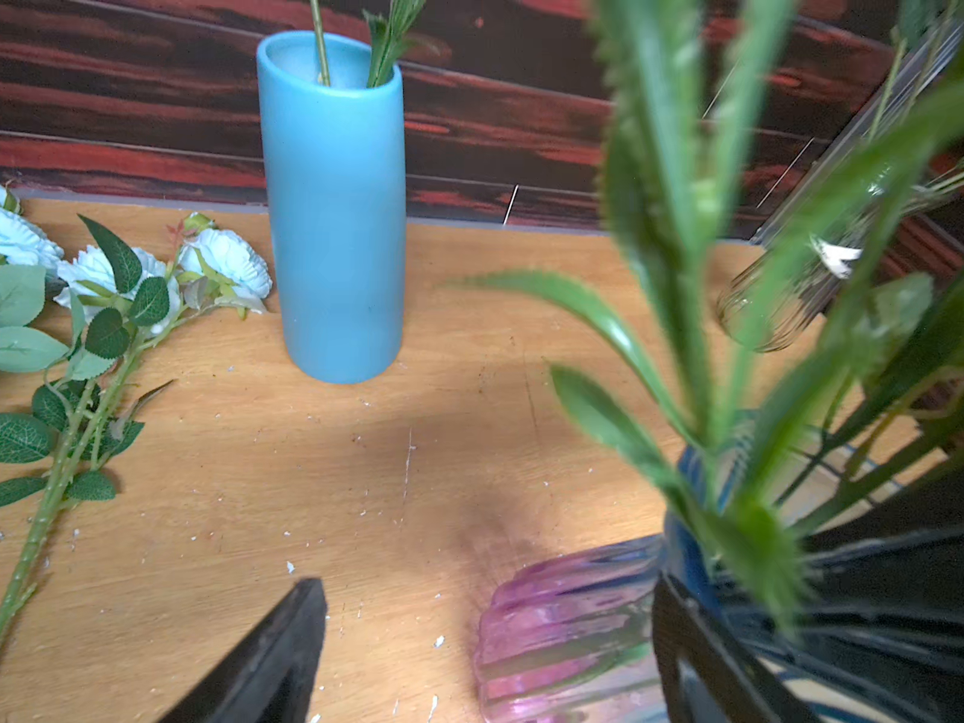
Is it true that the blue vase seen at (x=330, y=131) is anywhere but the right half of the image? Answer: yes
If the robot grabbed at the view's centre and missed the blue vase, on which side of the blue vase did that attempt land, right or left? Answer: right
